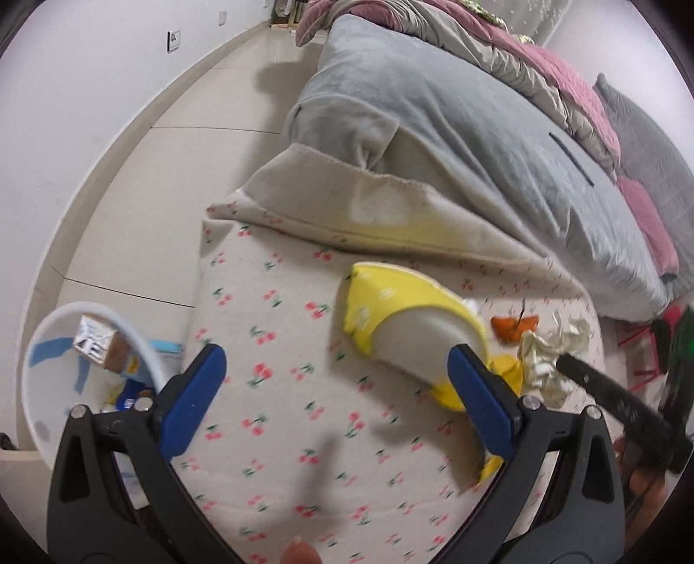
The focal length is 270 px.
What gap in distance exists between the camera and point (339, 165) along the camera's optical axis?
16.5 centimetres

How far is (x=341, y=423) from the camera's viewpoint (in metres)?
0.166

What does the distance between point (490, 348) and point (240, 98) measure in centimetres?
108.5

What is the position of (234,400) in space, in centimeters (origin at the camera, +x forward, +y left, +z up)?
(15.5, 6.8, -8.4)

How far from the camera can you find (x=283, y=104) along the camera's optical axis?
844mm

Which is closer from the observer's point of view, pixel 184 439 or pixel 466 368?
pixel 184 439

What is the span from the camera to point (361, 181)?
0.558 feet

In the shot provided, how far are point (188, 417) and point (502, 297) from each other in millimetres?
301

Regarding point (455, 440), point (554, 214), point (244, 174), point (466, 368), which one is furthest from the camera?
point (244, 174)

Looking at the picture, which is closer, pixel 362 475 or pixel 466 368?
pixel 466 368

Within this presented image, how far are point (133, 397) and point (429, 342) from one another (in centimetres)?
30.6

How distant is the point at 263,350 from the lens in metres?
0.175

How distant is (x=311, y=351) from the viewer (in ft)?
0.605

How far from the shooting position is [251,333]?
0.178 meters

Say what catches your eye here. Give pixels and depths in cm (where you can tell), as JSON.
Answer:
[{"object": "tiled floor", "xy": [173, 173], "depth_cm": 59.5}, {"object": "white bin", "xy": [30, 390]}, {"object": "sheet", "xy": [281, 347], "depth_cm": 18.0}, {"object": "grey blanket", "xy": [455, 130], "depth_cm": 17.1}, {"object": "peel", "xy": [512, 327], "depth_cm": 22.5}, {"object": "yellow pack", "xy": [390, 317], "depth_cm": 14.9}]

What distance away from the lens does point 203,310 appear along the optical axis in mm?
174

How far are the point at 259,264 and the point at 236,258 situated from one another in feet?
0.062

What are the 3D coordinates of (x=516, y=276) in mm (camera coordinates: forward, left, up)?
(277, -224, -1)
